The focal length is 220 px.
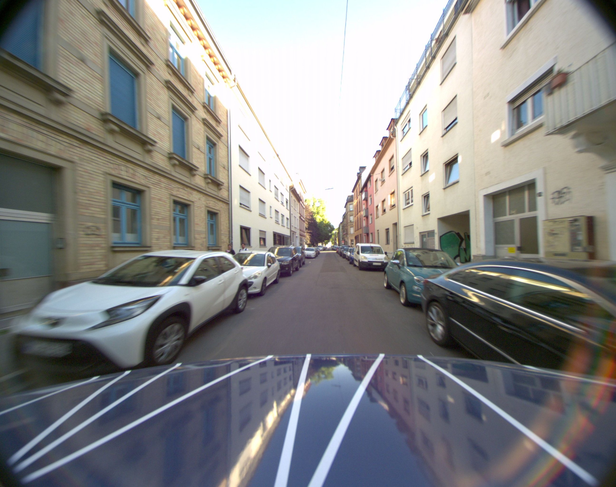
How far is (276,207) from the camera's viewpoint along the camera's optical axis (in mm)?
24135

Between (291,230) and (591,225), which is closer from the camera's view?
(591,225)

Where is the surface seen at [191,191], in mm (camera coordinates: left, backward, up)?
(5042, -9305, 2343)

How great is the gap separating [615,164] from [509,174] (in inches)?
114

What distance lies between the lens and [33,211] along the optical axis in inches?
181

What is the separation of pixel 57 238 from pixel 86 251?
57cm

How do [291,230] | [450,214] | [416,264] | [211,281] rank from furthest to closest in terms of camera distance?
[291,230] → [450,214] → [416,264] → [211,281]

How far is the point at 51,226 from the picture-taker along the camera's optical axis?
4779 mm

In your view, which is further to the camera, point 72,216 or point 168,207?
point 168,207

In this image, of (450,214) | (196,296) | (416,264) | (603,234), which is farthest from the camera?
(450,214)

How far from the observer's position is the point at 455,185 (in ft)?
34.0

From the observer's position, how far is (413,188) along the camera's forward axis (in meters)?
15.8

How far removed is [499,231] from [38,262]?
13.6 m

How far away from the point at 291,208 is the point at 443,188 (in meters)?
25.1

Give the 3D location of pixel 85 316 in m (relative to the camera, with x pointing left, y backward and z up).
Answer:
(2.63, -2.54, -0.83)

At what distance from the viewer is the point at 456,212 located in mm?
10374

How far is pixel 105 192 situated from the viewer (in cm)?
569

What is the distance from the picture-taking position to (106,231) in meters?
5.70

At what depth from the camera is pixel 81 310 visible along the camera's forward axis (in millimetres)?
2670

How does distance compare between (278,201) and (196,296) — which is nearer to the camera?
(196,296)

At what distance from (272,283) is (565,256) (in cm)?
851

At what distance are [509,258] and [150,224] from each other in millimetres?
12552

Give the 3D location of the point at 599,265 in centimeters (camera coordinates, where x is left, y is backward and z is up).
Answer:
(-662, -493, -45)
